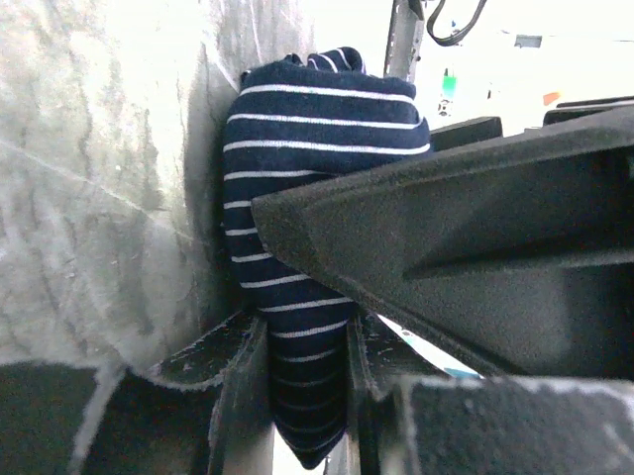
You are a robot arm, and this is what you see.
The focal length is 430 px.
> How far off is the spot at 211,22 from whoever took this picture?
approx. 4 in
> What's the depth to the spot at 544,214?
approx. 3 in
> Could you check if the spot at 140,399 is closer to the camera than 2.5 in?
yes
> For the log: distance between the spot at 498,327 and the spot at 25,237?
approx. 4 in
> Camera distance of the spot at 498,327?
approx. 4 in
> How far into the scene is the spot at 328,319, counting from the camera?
approx. 4 in
